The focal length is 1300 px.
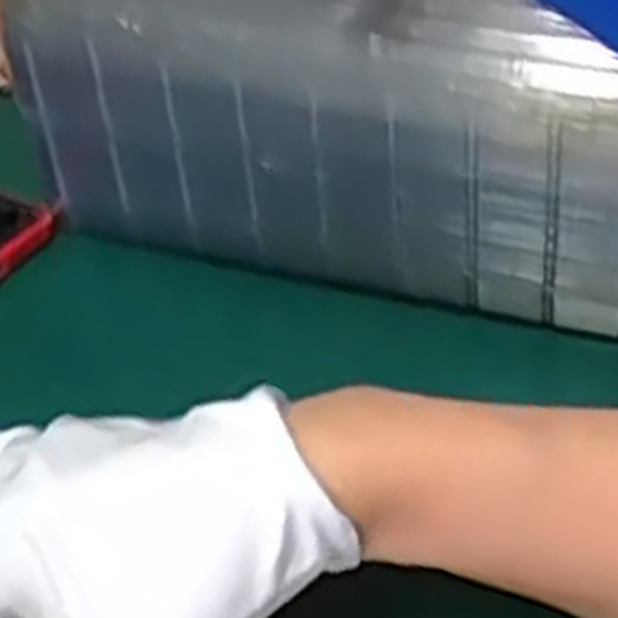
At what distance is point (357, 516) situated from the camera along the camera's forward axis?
32.8 centimetres

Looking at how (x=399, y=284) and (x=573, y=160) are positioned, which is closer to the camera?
(x=573, y=160)

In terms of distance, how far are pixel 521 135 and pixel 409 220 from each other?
0.06 meters

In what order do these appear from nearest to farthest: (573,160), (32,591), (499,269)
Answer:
(32,591), (573,160), (499,269)

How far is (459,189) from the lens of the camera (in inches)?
17.22

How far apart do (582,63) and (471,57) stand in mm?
37

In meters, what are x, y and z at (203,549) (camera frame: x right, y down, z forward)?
(-0.025, 0.058, 0.317)

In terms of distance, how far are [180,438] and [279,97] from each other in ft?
0.50

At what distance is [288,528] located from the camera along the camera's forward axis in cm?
32.0

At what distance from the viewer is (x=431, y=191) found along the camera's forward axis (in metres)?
0.44

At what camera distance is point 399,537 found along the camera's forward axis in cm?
33.3

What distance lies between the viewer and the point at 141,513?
0.32 meters

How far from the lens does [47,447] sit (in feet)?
1.10

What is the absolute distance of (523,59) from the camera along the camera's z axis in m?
0.42

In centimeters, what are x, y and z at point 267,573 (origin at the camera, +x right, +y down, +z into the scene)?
(-1.0, 6.5, 32.0)

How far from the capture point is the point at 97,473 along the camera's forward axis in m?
0.32

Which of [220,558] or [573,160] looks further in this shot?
[573,160]

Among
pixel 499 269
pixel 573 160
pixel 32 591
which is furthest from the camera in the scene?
pixel 499 269

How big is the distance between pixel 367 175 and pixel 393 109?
0.03 meters

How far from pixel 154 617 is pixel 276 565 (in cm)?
3.1

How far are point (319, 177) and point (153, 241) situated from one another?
8.9cm

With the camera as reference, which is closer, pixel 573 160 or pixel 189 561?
pixel 189 561

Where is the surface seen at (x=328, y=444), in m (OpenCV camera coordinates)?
(0.005, 0.034, 0.331)
